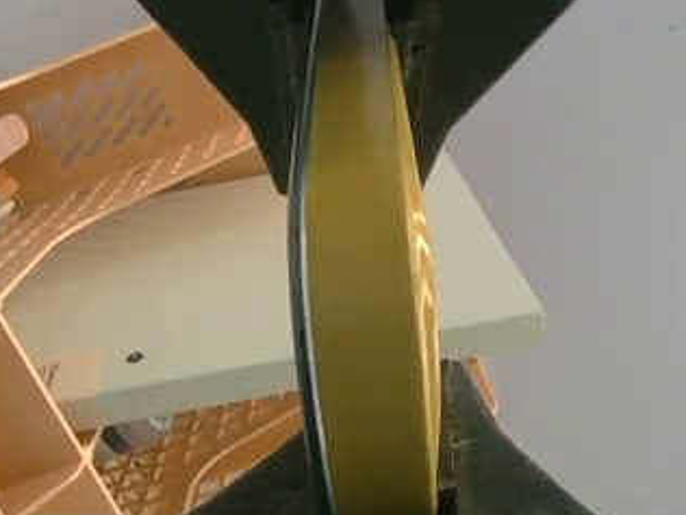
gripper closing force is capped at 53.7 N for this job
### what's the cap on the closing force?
the closing force is capped at 53.7 N.

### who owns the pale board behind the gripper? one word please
unknown

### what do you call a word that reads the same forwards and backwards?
a palindrome

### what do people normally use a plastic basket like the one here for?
storing and carrying things

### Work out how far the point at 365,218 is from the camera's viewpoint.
7.7 cm.

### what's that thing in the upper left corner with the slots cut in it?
it's an orange plastic basket.

